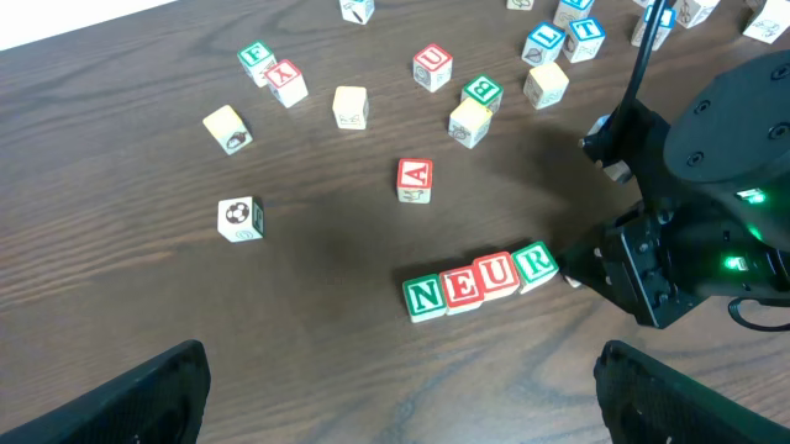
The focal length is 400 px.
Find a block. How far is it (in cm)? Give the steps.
Pixel: (432, 63)
Opposite edges: (418, 82), (446, 53)
Span in the image = √((446 − 418)² + (82 − 53)²) = 40 px
Actual span ≈ 4.1 cm
Distance from the camera = focal length × actual span / span in the image = 400 × 4.1 / 40 = 41.0 cm
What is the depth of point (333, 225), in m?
0.38
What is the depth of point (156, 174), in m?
0.40
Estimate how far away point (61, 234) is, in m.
0.38
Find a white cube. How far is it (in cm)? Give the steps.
Pixel: (544, 38)
Opposite edges: (528, 39), (558, 52)
Span in the image = √((558 − 528)² + (52 − 39)²) = 33 px
Actual span ≈ 3.4 cm
Distance from the camera = focal length × actual span / span in the image = 400 × 3.4 / 33 = 41.2 cm
